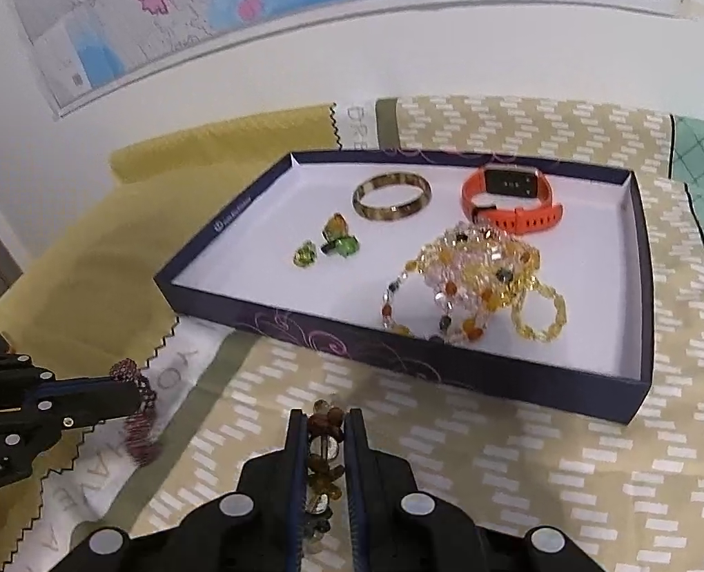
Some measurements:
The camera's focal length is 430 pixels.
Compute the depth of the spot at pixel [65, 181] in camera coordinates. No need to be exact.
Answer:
77cm or so.
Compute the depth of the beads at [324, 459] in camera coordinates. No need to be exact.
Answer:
12cm or so.
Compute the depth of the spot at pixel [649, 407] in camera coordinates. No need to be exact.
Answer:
16cm or so.
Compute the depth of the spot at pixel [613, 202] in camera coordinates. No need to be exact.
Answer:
26cm or so.
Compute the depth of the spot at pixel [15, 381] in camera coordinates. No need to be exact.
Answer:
16cm or so.
